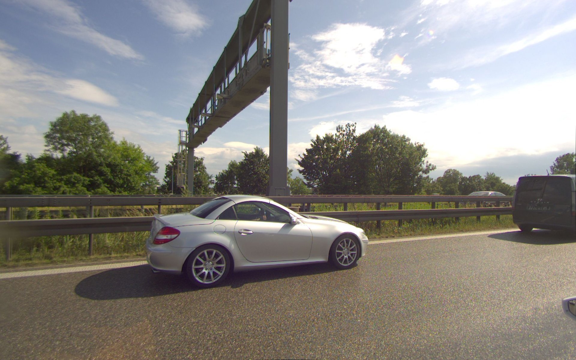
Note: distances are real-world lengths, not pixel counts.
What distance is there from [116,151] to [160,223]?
3764 centimetres

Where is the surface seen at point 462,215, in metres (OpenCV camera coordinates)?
(7.15, 1.34, 12.26)

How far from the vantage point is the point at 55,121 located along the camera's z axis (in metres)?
27.8

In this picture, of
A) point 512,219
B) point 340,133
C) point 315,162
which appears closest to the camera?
point 512,219

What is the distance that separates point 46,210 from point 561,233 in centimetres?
1494

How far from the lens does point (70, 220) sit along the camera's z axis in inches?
228

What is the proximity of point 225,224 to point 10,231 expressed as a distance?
4.27 meters

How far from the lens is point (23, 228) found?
18.0ft

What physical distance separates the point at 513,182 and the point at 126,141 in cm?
3989

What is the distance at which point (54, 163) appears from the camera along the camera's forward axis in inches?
1047

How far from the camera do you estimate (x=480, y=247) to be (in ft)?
23.3

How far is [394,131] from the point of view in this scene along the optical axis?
3942cm

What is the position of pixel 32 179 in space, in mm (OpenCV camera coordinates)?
(-21990, -222, 25209)

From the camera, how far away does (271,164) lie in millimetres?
9034

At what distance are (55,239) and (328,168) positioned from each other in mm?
33334

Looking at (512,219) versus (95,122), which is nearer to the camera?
(512,219)

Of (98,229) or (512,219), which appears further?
(512,219)

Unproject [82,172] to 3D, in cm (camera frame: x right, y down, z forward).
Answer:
(-2117, -92, 3009)

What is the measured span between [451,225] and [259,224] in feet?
28.1

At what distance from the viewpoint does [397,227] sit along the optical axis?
30.9 feet

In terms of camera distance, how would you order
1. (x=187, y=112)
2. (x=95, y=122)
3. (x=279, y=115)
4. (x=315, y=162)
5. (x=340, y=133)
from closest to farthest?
(x=279, y=115) < (x=187, y=112) < (x=95, y=122) < (x=315, y=162) < (x=340, y=133)

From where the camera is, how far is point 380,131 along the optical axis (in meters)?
41.3

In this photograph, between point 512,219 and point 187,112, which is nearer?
point 512,219
